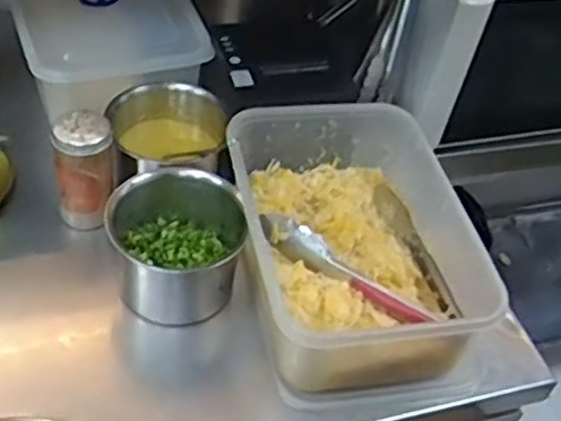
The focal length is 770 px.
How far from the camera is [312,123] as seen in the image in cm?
85.9

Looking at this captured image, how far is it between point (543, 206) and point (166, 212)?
129.6 cm

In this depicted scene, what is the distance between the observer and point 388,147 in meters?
0.880

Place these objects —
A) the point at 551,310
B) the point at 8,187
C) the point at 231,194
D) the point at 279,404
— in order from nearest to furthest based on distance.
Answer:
the point at 279,404, the point at 231,194, the point at 8,187, the point at 551,310

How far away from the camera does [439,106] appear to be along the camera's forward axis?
1.142 metres

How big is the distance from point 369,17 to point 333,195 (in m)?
0.312

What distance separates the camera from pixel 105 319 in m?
0.787

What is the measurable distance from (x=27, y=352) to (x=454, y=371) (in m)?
0.402

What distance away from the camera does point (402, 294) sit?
733 mm

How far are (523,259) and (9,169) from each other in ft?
4.313

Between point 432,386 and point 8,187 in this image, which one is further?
point 8,187

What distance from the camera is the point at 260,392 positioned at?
2.396ft

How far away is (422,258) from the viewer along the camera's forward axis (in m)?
0.788

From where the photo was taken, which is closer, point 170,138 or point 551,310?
point 170,138

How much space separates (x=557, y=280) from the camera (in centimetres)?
186.0

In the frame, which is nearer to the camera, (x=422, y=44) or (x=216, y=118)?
(x=216, y=118)

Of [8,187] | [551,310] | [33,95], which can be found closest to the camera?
[8,187]

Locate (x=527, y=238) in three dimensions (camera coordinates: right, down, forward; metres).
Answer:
(0.613, 0.069, 1.917)

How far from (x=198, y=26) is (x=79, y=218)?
0.948 feet

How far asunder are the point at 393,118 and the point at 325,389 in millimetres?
316

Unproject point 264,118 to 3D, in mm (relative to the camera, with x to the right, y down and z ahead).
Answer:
(-18, -100, 832)

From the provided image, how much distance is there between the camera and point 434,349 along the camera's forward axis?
698 mm

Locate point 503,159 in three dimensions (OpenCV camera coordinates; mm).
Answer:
(379, -87, 1310)
